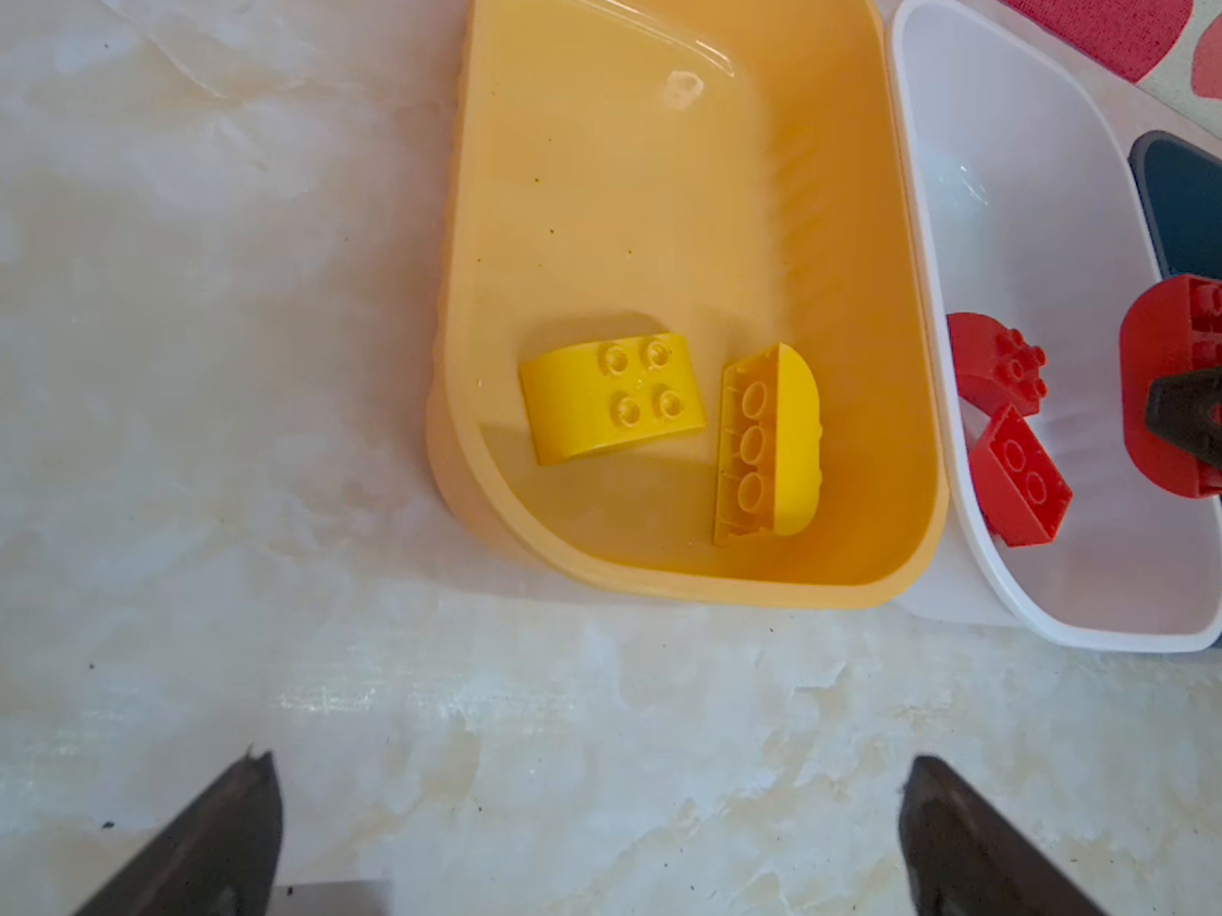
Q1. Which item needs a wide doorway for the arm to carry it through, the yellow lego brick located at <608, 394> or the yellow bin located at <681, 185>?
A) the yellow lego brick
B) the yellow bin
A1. B)

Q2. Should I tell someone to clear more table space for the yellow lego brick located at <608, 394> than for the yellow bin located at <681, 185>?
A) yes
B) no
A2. B)

